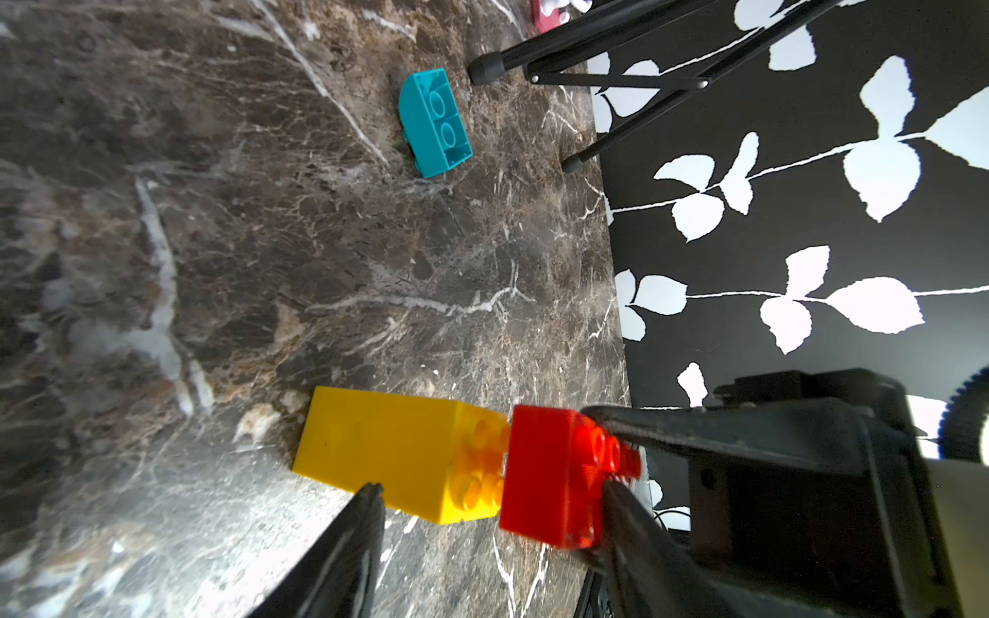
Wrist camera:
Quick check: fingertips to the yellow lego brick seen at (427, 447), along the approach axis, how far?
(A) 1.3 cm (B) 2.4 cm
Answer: A
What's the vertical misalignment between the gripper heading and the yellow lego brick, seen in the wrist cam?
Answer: 0.3 cm up.
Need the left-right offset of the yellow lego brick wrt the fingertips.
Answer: 1.8 cm left.
